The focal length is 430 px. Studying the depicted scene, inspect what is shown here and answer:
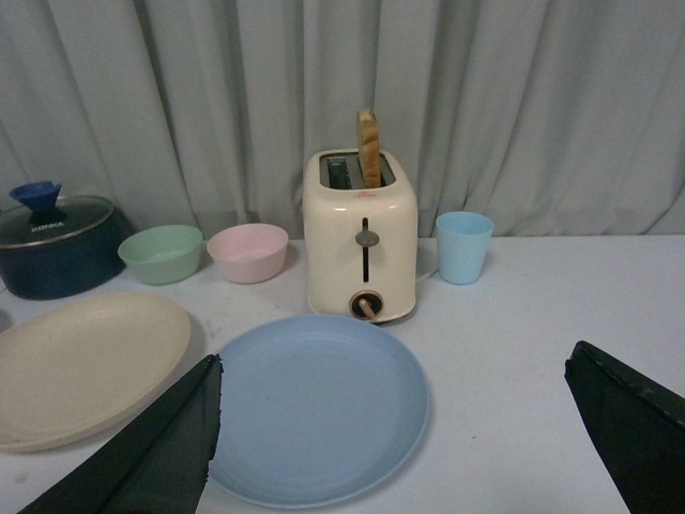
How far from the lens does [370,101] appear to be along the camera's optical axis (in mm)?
591

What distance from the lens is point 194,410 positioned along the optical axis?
83 mm

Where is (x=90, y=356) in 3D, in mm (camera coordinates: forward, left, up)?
(479, 286, -106)

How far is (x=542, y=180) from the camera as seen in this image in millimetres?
648

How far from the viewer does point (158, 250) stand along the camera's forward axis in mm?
677

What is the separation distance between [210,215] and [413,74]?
37.8cm

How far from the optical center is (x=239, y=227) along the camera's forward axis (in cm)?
67.1

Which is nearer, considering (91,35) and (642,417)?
(642,417)

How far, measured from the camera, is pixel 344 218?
1.452 ft

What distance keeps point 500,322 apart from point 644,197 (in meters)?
0.358

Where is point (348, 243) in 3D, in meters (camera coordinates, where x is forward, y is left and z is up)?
(0.452, -0.005, 0.020)

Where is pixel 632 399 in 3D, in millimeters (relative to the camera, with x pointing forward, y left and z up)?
(80, -55, -26)

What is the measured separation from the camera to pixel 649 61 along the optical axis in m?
0.548

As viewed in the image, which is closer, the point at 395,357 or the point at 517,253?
the point at 395,357

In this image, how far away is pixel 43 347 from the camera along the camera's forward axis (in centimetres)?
49.1

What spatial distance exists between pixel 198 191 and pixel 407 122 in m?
0.334

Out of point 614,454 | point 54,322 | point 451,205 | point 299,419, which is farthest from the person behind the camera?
point 451,205

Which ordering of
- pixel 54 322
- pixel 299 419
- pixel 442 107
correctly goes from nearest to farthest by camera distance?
pixel 299 419, pixel 54 322, pixel 442 107

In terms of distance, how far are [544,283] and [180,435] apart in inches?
23.80

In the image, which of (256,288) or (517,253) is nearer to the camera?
(256,288)

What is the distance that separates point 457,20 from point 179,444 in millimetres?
600

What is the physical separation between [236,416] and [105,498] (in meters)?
0.366

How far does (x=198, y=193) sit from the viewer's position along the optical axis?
66.7cm
